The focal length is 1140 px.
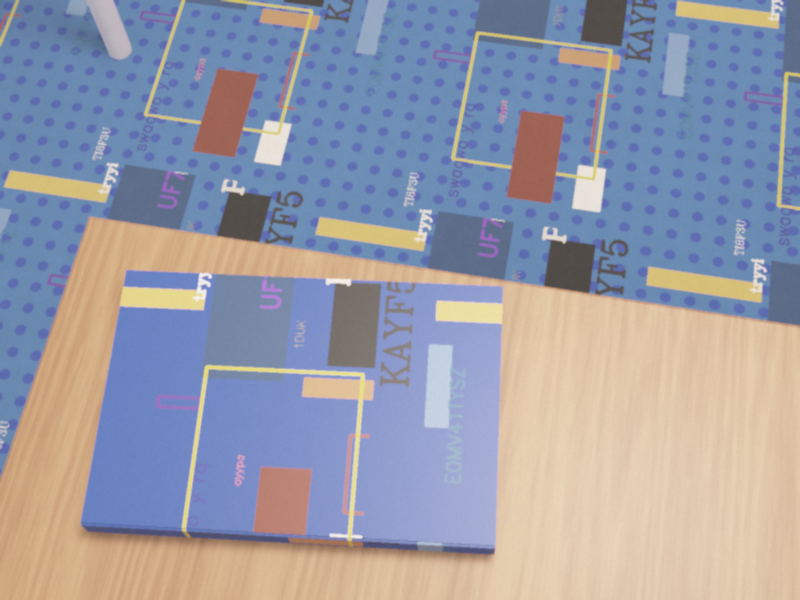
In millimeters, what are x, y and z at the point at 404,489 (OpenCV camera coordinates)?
(2, 78, 471)

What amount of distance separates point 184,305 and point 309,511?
0.363 ft

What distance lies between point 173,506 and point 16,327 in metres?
0.833

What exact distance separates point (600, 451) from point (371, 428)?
0.322 feet

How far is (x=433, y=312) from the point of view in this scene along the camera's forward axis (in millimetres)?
504

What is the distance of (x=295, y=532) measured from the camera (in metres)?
0.465

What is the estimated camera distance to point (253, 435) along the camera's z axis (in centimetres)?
48.3

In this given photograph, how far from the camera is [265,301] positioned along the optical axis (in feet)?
1.668

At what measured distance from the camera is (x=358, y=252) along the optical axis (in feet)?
4.141

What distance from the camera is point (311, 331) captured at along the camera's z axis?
502 mm

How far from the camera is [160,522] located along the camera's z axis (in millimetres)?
468

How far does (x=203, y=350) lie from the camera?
19.67 inches

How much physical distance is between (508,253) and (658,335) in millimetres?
750

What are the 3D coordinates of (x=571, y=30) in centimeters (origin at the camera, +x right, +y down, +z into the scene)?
(20.7, -32.5, 137.9)

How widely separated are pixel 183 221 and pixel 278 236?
0.110 metres

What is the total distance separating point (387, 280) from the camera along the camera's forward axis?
1.722 feet

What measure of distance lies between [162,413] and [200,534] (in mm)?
55

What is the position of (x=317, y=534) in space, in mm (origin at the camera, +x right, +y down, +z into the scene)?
(-33, 95, 464)
